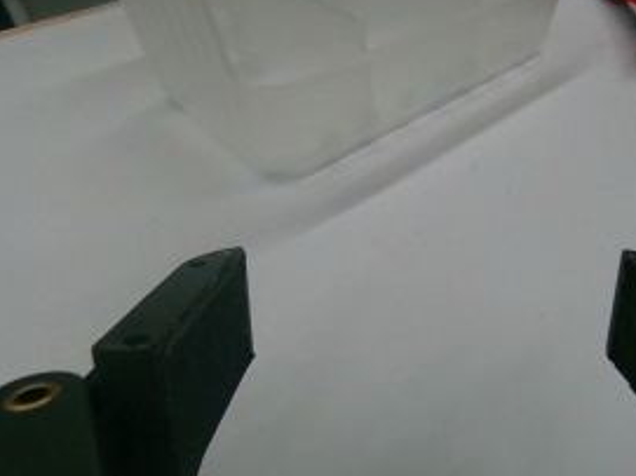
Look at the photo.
- point-to-point distance the container seen at (x=353, y=50)–the point at (x=1, y=376): 19 centimetres.
- farther target (the container seen at (x=353, y=50), the point at (x=498, y=374)): The container seen at (x=353, y=50).
- distant one of the point at (x=442, y=324), the point at (x=418, y=38): The point at (x=418, y=38).
- the point at (x=393, y=456) depth value: 15 centimetres.
- distance camera to the point at (x=1, y=376): 18 centimetres.
